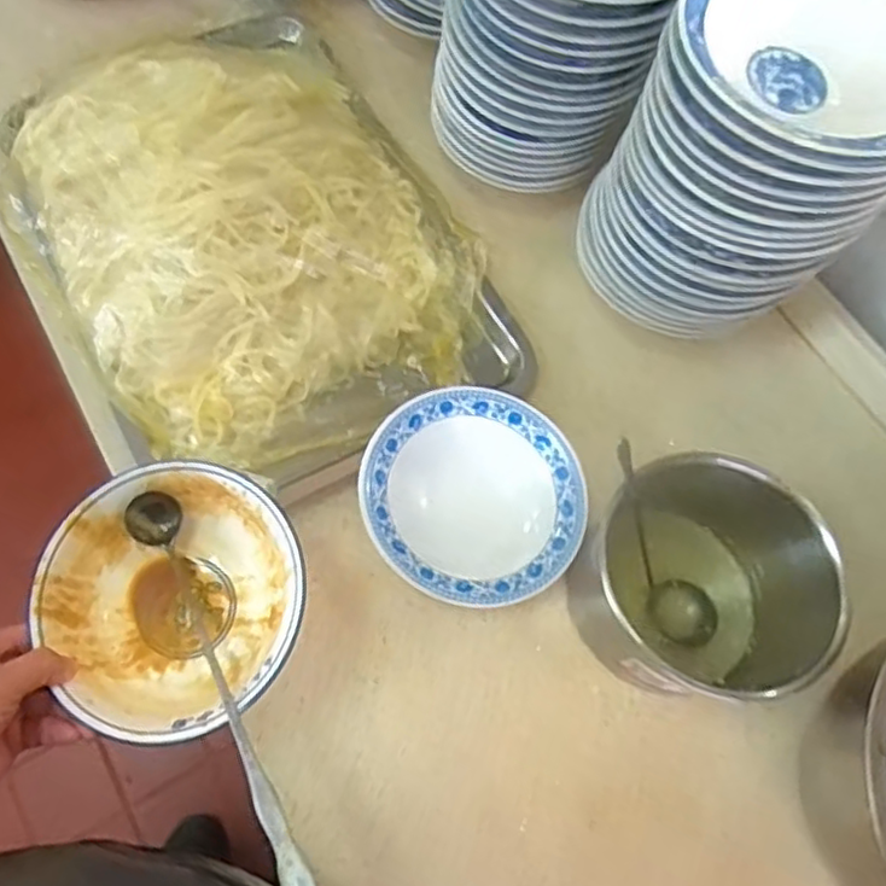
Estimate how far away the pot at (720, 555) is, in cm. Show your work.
Edges: (567, 576), (845, 578)
Real size ~ 19.4 cm
Size in the image = sqrt((845 - 567)**2 + (578 - 576)**2) = 278 px
Focal length ~ 770 px
Depth = focal length * real size / size in the image = 770 * 19.4 / 278 = 53.7 cm
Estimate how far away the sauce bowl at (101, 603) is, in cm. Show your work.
Edges: (167, 462), (167, 746)
Real size ~ 17.3 cm
Size in the image = 746 - 462 = 284 px
Depth = focal length * real size / size in the image = 770 * 17.3 / 284 = 46.9 cm
